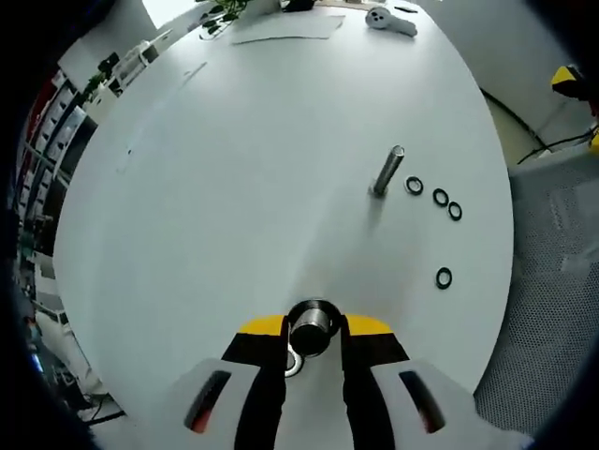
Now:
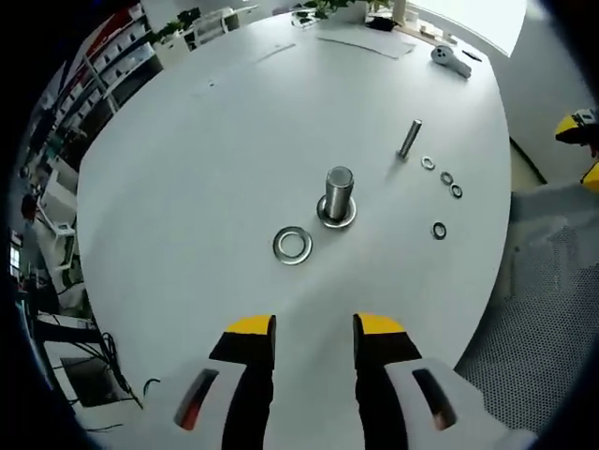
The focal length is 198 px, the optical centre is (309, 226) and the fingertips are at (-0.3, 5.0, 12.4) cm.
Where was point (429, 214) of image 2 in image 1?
[431, 257]
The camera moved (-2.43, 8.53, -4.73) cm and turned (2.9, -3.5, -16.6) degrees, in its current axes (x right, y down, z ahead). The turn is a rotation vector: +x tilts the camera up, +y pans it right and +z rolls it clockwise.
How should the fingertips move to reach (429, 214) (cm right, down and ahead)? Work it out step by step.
Same point in image 1: (431, 257)
Lens distortion: too large to triangulate
Estimated depth ≈ 18.7 cm
Right of the camera ≈ 13.0 cm
Down from the camera ≈ -1.4 cm
Offset = (right, down, depth) − fingertips = (13.0, -1.4, 18.7) − (-0.3, 5.0, 12.4) = (13.3, -6.4, 6.3) cm
Between the fingers? no
